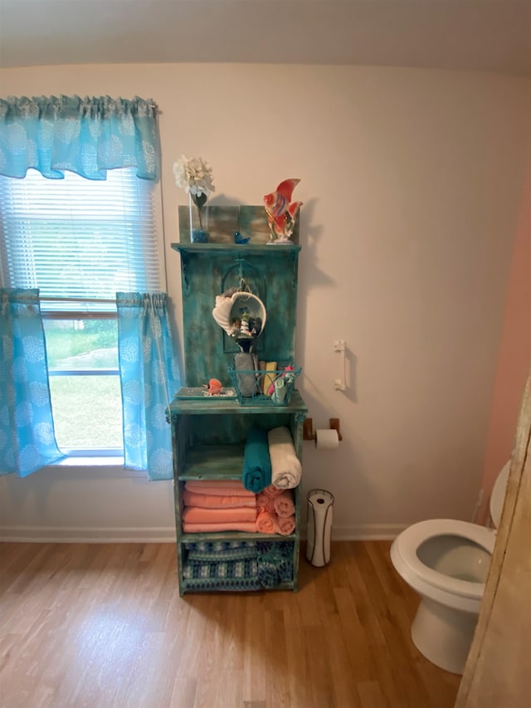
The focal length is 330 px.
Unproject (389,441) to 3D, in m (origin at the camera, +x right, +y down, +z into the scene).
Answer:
(0.68, 0.48, 1.81)

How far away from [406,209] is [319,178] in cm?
45

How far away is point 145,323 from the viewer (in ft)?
5.30

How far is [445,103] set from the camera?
1.51m

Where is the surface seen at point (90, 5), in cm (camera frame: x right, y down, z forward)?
(-63, -125, 118)

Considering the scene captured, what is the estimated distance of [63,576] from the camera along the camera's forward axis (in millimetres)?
1660

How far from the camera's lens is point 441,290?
1663 millimetres

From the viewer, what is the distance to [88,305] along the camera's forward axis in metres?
1.67

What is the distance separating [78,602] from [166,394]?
1.03 meters

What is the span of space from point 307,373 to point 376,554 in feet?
3.56

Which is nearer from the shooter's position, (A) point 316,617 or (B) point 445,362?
(A) point 316,617

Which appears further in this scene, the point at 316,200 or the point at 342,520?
the point at 342,520

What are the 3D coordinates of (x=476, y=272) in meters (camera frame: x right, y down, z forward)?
(1.06, -0.41, 1.65)

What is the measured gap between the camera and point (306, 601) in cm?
153

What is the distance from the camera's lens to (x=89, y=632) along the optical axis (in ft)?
4.57

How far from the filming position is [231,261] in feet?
5.23

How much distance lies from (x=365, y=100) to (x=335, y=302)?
36.1 inches

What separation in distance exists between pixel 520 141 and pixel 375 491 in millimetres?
1903

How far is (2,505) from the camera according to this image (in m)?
1.85

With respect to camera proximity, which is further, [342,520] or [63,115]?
[342,520]

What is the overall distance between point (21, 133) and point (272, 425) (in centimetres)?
183
